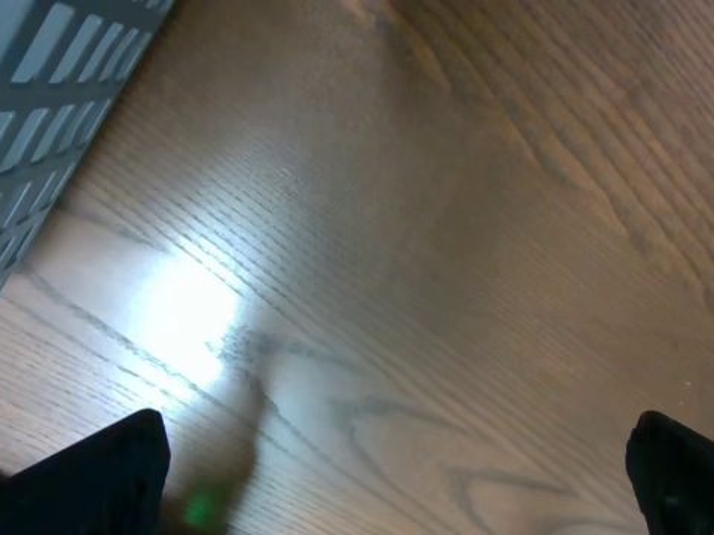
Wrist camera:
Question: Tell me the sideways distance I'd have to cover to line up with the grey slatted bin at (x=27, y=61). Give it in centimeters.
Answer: left by 12 centimeters

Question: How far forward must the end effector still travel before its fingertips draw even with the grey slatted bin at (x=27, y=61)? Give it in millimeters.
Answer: 93 millimeters

